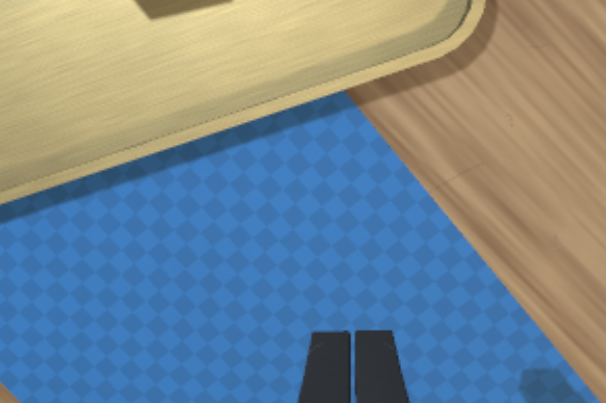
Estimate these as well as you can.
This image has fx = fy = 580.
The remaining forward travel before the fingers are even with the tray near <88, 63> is 16 cm.
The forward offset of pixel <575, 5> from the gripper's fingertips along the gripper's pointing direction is 16 cm.
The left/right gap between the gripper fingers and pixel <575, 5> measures 9 cm to the right.
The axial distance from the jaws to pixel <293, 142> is 15 cm.
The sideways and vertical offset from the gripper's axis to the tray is 11 cm to the left and 2 cm up.
